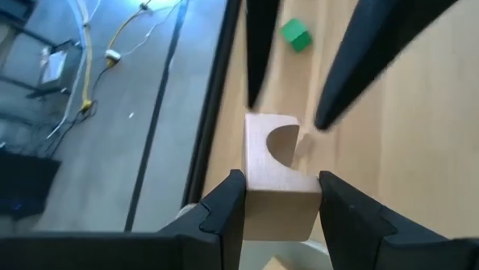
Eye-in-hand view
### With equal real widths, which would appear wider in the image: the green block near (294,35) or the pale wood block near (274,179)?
The pale wood block.

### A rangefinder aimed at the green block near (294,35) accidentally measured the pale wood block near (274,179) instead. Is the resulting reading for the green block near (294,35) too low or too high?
Too low.

